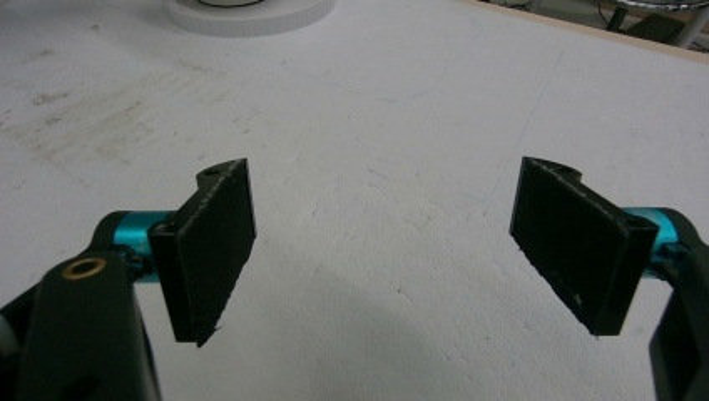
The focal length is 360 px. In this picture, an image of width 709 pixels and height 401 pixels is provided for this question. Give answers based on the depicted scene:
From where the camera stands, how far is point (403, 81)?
0.875ft

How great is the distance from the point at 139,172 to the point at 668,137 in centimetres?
31.9

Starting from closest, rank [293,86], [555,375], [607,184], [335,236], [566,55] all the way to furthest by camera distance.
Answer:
[555,375] → [335,236] → [607,184] → [293,86] → [566,55]

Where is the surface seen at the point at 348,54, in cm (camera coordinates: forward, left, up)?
(29.3, 0.4, 11.8)

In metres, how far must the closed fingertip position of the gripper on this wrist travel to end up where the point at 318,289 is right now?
0.058

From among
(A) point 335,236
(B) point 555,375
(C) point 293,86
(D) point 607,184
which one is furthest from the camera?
(C) point 293,86

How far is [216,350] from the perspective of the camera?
0.138 m

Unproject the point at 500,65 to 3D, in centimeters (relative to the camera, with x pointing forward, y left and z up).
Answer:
(28.4, -11.5, 10.5)

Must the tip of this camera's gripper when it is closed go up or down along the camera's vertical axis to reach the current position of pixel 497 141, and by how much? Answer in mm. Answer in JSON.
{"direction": "up", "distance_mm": 43}

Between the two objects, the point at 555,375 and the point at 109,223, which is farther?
the point at 555,375

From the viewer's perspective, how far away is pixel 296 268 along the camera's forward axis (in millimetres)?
162

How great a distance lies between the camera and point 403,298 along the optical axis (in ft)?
0.501

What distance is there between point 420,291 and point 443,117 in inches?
5.03

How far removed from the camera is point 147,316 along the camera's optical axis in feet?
0.478

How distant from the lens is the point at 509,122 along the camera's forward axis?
235 millimetres

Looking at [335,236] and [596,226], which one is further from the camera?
[335,236]

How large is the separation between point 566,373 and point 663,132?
0.188 metres

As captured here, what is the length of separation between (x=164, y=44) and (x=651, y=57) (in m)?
0.405

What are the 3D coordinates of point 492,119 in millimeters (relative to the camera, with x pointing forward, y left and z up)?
(237, -91, 53)

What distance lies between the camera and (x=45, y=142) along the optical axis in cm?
21.7

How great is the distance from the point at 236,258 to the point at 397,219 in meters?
0.098

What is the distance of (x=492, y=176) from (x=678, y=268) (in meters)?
0.130

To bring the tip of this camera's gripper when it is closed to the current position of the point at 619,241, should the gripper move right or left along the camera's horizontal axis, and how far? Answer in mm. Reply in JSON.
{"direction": "right", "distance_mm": 45}

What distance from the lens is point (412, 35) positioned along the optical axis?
317mm

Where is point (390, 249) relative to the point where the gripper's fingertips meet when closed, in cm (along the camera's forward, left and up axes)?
(5.6, -0.8, -1.6)

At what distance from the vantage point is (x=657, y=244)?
7.8cm

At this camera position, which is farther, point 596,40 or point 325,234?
point 596,40
